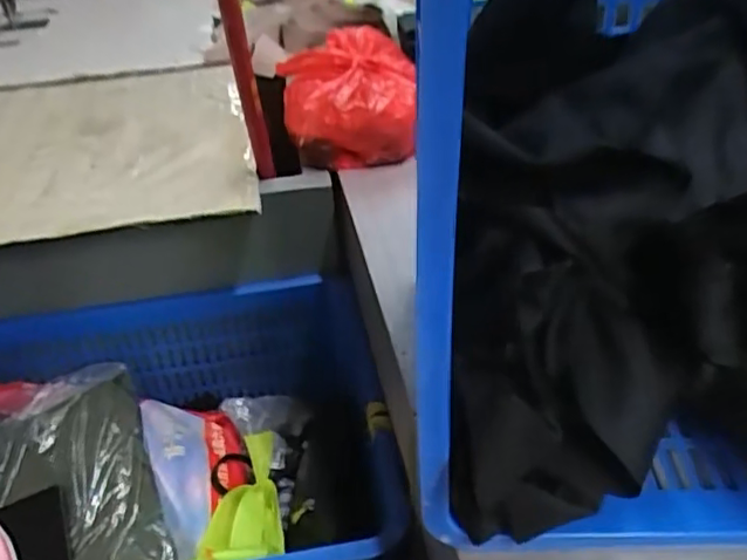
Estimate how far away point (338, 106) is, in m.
0.850
